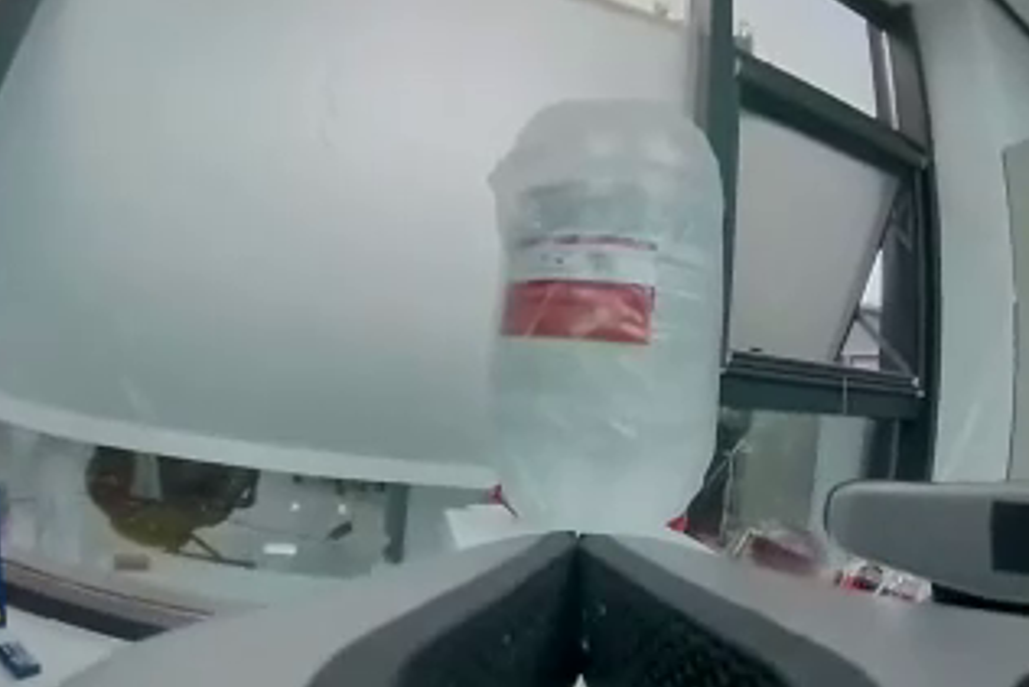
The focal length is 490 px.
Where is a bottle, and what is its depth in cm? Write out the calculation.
Pixel: (613, 193)
Edges: (499, 317), (721, 317)
Size in the image = 721 - 499 = 222 px
True size ≈ 22.5 cm
Distance from the camera = focal length × true size / size in the image = 490 × 22.5 / 222 = 49.7 cm
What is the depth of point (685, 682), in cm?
7.1
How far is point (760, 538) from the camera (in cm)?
129.0
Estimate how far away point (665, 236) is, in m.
0.458
